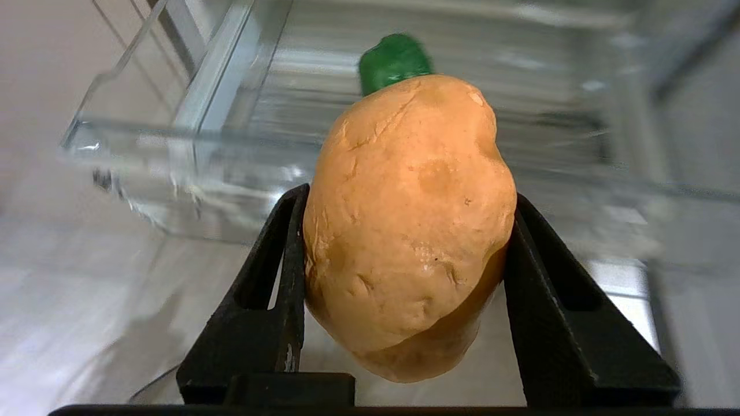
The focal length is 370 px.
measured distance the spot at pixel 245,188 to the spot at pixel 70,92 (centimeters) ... 55.8
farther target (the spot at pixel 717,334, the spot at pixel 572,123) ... spot at pixel 572,123
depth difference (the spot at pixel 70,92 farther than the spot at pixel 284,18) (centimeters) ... 13.8
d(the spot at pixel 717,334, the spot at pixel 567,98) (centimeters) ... 30.2
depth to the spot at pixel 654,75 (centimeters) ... 37.3
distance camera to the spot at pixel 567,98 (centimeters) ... 47.2
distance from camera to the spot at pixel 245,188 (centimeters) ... 27.4
